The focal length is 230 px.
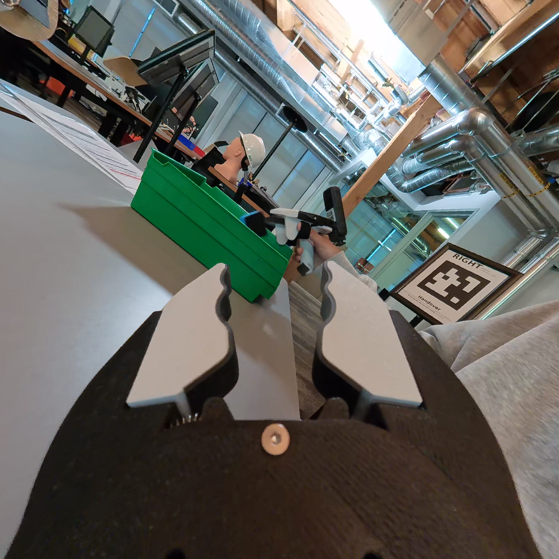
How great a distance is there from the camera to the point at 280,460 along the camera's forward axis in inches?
1.85

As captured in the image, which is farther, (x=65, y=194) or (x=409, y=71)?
(x=409, y=71)

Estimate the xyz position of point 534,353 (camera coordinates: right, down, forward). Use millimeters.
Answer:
(288, 83, 265)

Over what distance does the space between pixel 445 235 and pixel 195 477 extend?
4.86 metres

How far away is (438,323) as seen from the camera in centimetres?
77.2

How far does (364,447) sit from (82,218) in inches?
14.03

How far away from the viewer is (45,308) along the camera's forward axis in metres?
0.16

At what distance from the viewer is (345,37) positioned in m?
3.41

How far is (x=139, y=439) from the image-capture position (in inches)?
2.10

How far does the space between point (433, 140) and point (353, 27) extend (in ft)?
4.28

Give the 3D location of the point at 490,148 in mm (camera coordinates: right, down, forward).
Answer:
(1861, -1154, 2072)

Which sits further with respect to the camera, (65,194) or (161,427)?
(65,194)

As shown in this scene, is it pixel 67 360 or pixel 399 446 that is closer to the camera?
pixel 399 446

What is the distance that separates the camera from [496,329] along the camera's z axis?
0.32m

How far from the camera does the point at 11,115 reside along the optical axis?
37.2 cm

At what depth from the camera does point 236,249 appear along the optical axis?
387 mm

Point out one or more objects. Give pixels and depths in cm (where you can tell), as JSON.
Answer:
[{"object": "green bin", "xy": [196, 217], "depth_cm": 38.2}, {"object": "grey table", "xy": [60, 272], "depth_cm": 19.5}, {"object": "block", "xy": [252, 221]}, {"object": "framed marker sign", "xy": [450, 287], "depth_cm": 81.6}]

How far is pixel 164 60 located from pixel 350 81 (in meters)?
4.40
